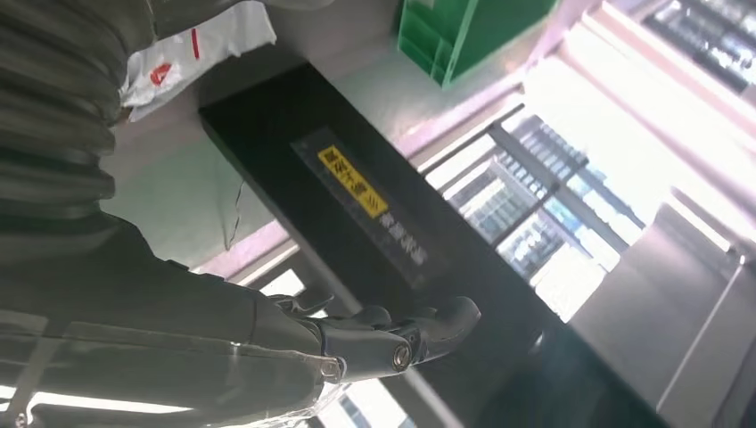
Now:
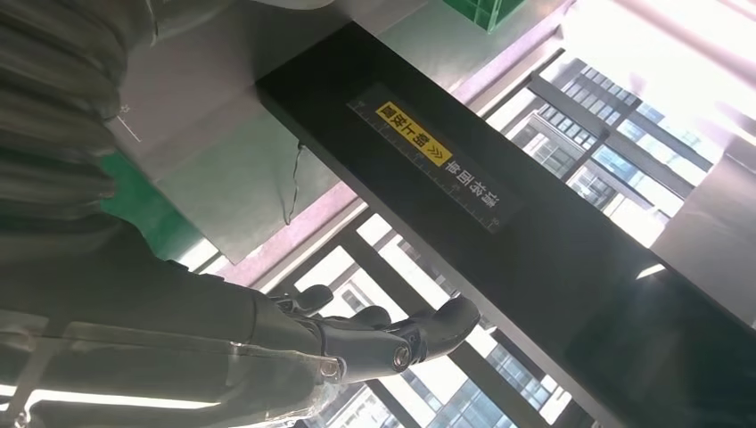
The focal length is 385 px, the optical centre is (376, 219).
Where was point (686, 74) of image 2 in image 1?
[628, 142]
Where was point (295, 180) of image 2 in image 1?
[237, 208]
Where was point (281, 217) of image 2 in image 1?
[221, 242]
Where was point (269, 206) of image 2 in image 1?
[209, 231]
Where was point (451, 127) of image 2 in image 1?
[390, 179]
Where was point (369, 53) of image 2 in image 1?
[320, 97]
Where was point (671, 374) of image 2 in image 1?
out of view
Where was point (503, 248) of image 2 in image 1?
[425, 306]
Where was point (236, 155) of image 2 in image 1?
[174, 178]
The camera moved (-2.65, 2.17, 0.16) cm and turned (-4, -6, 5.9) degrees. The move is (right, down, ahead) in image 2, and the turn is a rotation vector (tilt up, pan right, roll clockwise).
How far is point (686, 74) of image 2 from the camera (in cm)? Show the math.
In image 1: (628, 142)
Lens distortion: small
Corrected for the turn = (628, 142) rotated by (4, 6, -5.9) degrees = (684, 76)
Shift in x = 684 - 686 = -2 px, too small to triangulate
Estimated depth ~ 295.2 cm
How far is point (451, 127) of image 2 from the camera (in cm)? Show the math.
In image 1: (390, 179)
Lens distortion: small
Corrected for the turn = (390, 179) rotated by (4, 6, -5.9) degrees = (425, 148)
Shift in x = 425 - 451 = -26 px
Pixels from centre = 425 - 376 = 49 px
Depth = (focal length * move right - pixels from centre * move ahead) / shift = (385 * (-2.65) - 49 * 0.16) / (-26) = (-1020.25 - 7.84) / (-26) = -1028.09 / (-26) = 39.5 cm
